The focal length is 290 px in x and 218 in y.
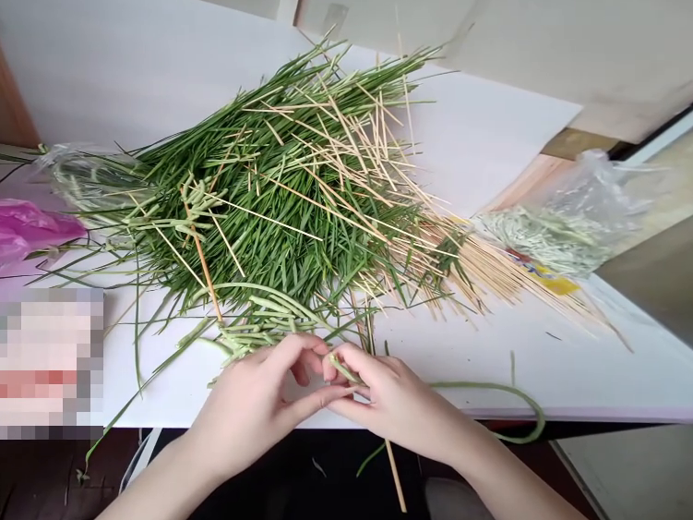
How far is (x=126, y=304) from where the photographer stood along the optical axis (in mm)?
315

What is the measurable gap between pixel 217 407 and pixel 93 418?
0.138 meters

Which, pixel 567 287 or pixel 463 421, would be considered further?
pixel 567 287

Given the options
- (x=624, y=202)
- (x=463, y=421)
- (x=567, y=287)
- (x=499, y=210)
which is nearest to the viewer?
(x=463, y=421)

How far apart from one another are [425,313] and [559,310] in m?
0.284

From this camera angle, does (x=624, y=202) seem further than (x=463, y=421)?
Yes

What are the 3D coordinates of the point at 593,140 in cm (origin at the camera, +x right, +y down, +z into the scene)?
(54.6, -36.4, 74.2)

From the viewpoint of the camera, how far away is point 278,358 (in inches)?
8.78

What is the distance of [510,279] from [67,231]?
77.9cm

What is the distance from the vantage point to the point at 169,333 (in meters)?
0.307

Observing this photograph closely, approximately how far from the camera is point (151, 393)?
0.261 metres

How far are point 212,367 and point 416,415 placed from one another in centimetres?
19.9

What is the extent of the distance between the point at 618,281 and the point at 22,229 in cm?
114.9

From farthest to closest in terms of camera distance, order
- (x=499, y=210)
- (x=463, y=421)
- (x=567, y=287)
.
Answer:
1. (x=499, y=210)
2. (x=567, y=287)
3. (x=463, y=421)

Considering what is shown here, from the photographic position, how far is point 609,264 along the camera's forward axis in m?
0.787

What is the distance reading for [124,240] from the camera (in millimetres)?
366

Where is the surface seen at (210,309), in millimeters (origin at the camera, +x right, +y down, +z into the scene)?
(-169, 80, 347)

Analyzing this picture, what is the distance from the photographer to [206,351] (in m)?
0.309

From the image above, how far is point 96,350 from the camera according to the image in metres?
0.299

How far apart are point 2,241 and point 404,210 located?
560 mm

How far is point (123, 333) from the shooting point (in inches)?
11.50

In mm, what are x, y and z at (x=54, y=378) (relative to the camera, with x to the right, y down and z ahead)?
(-297, 162, 267)
